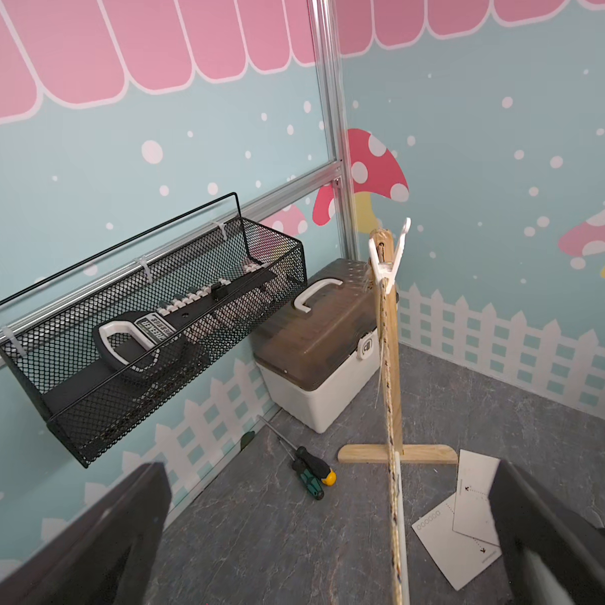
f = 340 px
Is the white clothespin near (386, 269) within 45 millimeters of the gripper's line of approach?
nope
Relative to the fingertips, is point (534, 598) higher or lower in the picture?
lower
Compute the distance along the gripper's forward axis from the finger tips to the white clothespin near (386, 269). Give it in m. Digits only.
0.240
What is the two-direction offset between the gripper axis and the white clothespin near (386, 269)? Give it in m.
0.059 to the right / 0.041 down
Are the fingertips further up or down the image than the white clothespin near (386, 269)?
down
